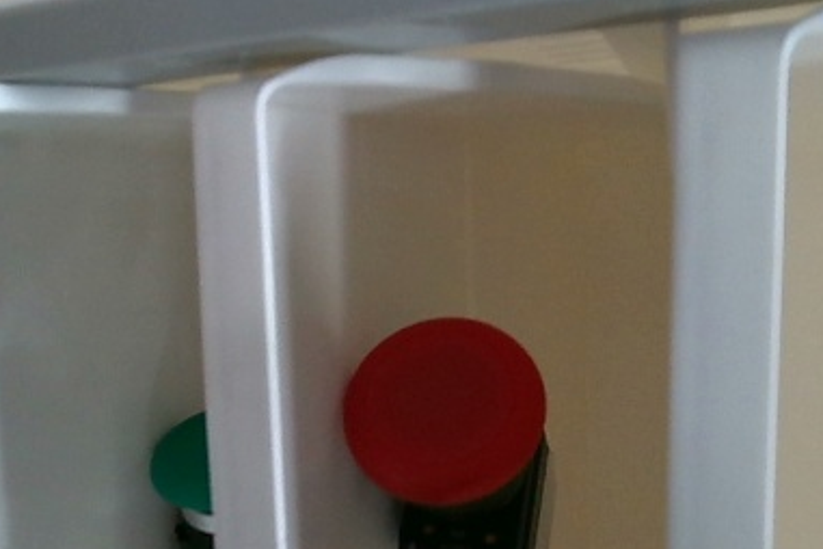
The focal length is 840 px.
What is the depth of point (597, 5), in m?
0.098
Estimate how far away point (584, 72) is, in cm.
14.3
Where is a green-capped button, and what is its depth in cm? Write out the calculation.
Position in the image: (182, 463)
Opposite edges: (176, 423), (182, 510)
Size in the image = sqrt((182 - 176)^2 + (510 - 423)^2) = 87 px
Actual size: about 2.3 cm
Depth = focal length * actual size / size in the image = 840 * 2.3 / 87 = 22.2 cm
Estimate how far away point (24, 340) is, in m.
0.171
